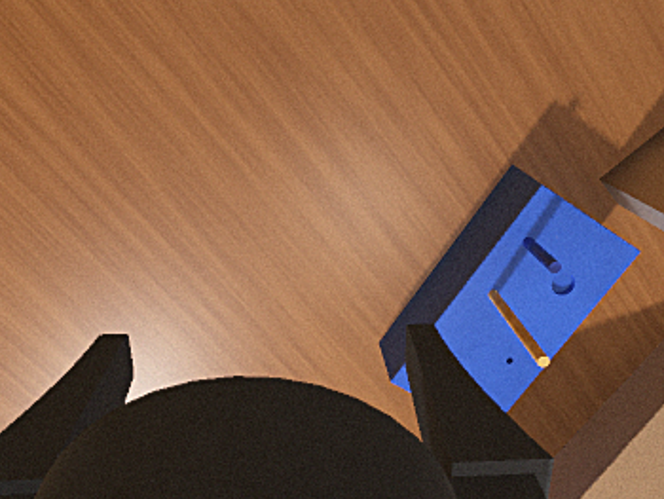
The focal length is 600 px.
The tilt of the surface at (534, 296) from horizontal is 0 degrees.
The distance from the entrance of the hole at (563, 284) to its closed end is 0.004 m.
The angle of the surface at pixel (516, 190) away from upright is 0 degrees.
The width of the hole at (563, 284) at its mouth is 0.014 m.
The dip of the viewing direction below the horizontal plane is 66 degrees.
